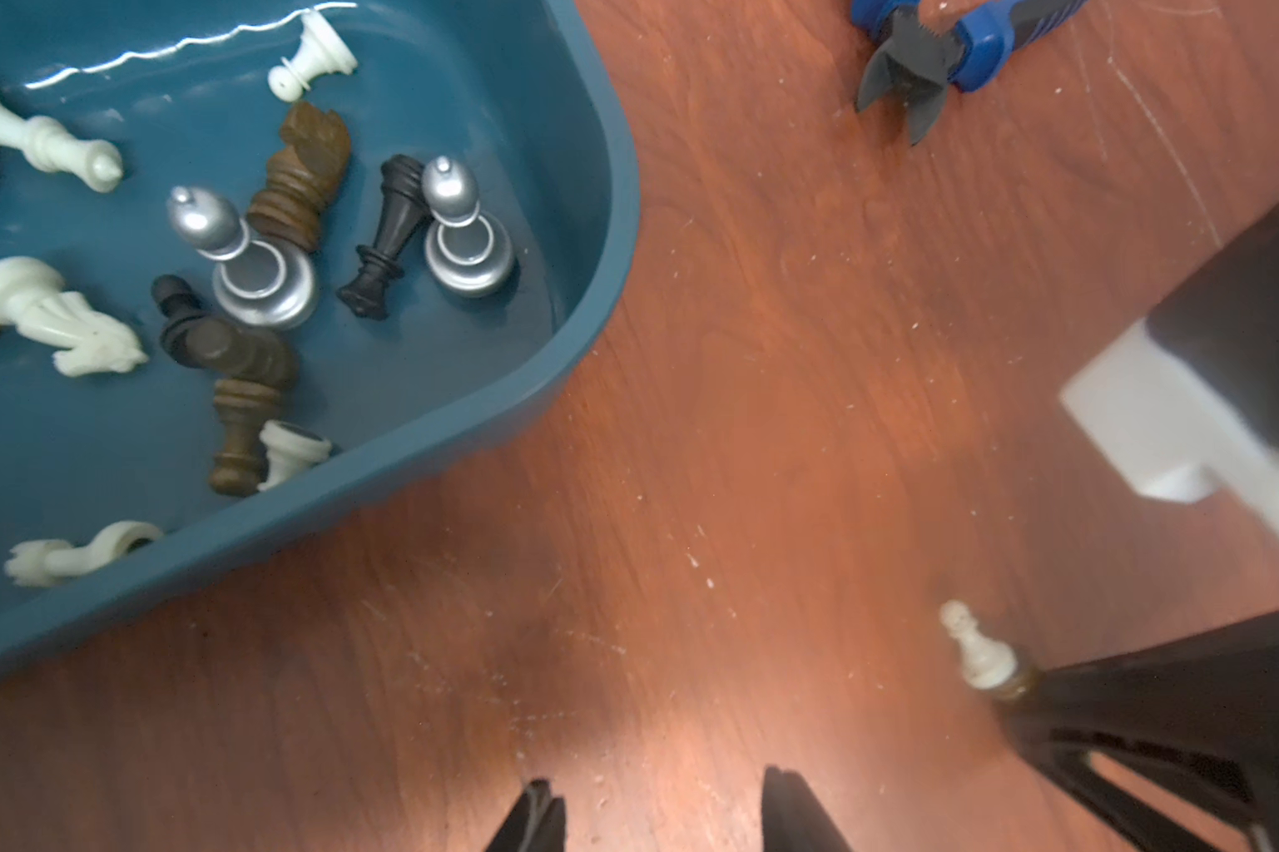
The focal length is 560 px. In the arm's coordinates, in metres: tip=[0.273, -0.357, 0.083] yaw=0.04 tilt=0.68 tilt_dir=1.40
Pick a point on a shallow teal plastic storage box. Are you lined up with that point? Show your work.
Shallow teal plastic storage box: at (17, 453)
Spot straight below the gripper: (631, 701)
Offset right in the image ≈ -0.165 m
Offset up in the image ≈ 0.064 m
Image right, in the arm's axes = (cos(yaw), sin(yaw)) = (cos(0.04), sin(0.04)) = (0.999, 0.040)
Image up, in the arm's axes = (-sin(yaw), cos(yaw)) = (-0.040, 0.999)
Move = offset right · image right + offset up · image up = -0.165 · (0.999, 0.040) + 0.064 · (-0.040, 0.999) = (-0.167, 0.057) m
New position = tip + move = (0.273, -0.357) + (-0.167, 0.057) = (0.106, -0.300) m
Length of the move = √((-0.167)² + 0.057²) = 0.176 m
Lined up (within 0.02 m)? 0.176 ≥ 0.02, so no
